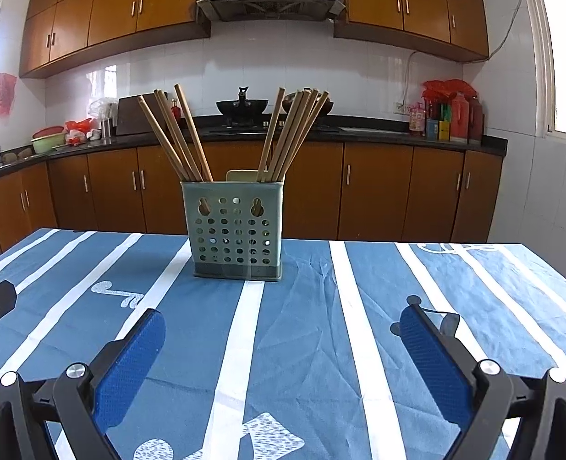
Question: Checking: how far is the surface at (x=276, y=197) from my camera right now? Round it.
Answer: Approximately 35 cm.

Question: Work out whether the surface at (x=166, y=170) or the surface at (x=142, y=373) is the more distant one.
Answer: It would be the surface at (x=166, y=170).

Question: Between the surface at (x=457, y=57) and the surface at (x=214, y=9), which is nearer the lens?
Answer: The surface at (x=214, y=9), it seems.

